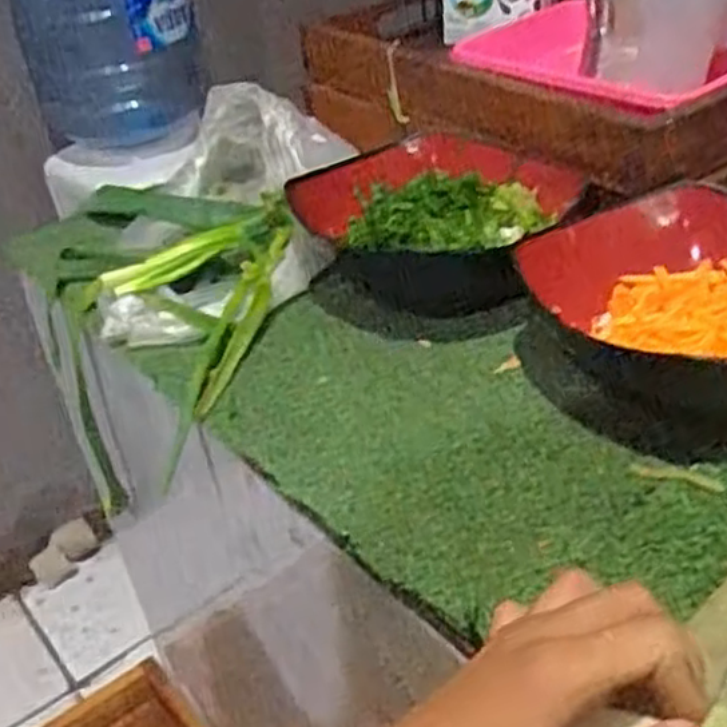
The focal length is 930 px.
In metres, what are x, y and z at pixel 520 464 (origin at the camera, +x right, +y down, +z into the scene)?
(0.082, 0.052, 0.492)

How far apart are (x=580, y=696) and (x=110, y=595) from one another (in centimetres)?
162.1

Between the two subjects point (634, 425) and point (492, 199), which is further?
point (492, 199)

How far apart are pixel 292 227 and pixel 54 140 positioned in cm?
98.9

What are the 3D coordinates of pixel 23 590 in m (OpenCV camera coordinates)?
(-0.662, 0.439, 1.809)

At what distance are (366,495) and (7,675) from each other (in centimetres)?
141.1

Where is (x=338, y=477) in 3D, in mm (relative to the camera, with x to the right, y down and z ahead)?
(-13, 60, 492)

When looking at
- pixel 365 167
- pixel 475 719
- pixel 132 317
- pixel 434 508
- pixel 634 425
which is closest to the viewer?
pixel 475 719

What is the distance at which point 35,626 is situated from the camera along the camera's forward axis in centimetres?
170.2

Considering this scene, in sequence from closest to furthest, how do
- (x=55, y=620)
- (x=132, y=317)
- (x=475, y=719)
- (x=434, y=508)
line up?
(x=475, y=719), (x=434, y=508), (x=132, y=317), (x=55, y=620)

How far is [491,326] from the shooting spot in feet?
1.963

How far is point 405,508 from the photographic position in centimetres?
46.9

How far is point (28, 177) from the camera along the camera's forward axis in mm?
1545

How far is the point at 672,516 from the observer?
44.5cm

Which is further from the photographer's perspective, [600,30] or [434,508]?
[600,30]

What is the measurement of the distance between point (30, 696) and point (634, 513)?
57.94 inches

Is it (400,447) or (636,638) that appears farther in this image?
(400,447)

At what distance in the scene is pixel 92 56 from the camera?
1408mm

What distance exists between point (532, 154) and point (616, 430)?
26.2 cm

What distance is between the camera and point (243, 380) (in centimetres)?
57.0

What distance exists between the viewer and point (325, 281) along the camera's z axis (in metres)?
0.653

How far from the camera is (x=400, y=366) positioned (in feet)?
1.902

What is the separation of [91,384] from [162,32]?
0.828m
